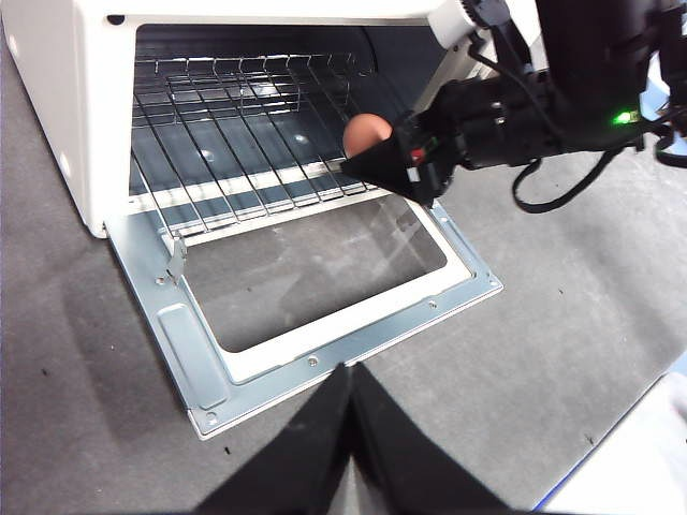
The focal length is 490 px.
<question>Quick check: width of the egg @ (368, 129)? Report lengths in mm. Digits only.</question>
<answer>41</answer>
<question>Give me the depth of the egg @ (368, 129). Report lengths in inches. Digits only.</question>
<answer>15.8</answer>
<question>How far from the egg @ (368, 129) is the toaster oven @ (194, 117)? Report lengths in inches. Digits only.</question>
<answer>6.5</answer>
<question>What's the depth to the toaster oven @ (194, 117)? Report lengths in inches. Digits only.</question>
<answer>17.6</answer>
